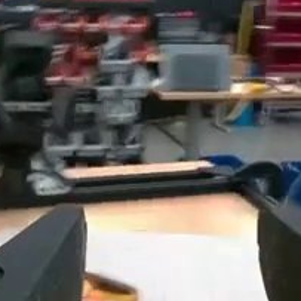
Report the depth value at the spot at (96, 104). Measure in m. Depth: 0.619 metres.
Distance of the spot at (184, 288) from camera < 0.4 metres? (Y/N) N
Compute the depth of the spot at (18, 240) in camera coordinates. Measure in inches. Depth: 3.1 inches.
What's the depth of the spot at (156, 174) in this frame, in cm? I'd say 83.5 centimetres.
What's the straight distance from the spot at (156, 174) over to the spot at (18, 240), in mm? It comes to 757 millimetres.
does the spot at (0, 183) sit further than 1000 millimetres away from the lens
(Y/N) N
